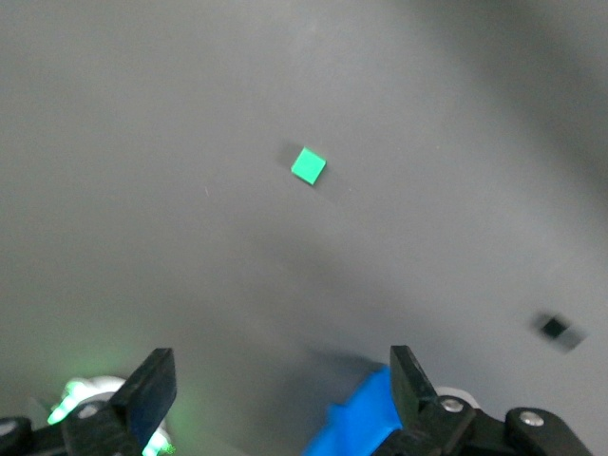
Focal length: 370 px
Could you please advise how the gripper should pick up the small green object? Align with opposite sides, grip gently
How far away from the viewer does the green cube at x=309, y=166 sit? Roughly 52.2 cm
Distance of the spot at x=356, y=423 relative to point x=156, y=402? Roughly 50.7 cm
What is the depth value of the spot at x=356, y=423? Roughly 56.5 cm
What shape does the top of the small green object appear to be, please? Square
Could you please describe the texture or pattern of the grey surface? Mostly plain, with soft shadows
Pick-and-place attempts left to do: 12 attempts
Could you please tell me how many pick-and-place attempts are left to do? 12 attempts
